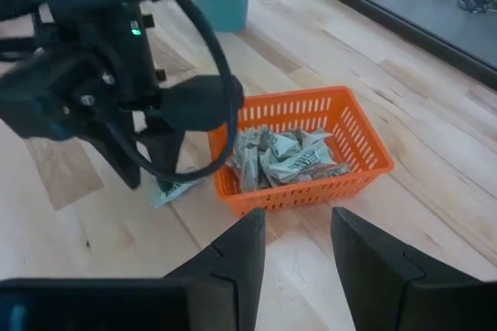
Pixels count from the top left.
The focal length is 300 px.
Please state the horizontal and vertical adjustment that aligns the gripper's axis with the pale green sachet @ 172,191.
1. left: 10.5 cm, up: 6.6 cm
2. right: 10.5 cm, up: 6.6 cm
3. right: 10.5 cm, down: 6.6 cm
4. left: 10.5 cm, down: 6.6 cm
4
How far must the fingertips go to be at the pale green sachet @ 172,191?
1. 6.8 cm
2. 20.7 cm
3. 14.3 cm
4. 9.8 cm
2
